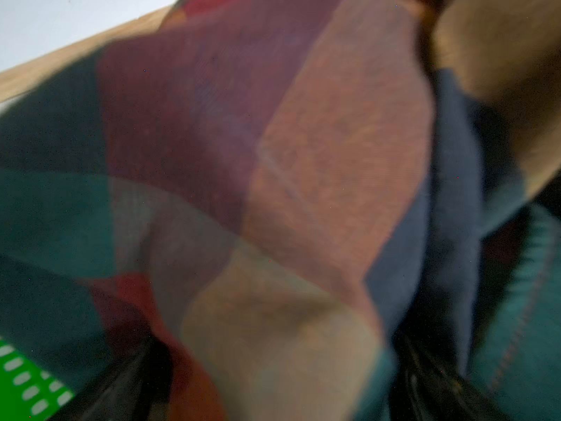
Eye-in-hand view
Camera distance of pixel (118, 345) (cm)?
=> 7.9 cm
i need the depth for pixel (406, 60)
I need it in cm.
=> 7.5 cm
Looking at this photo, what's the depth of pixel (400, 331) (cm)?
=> 8.5 cm
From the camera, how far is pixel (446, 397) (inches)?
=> 2.5 in
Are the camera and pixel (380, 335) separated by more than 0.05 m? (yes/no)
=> yes
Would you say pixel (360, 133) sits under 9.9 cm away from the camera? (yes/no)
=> yes
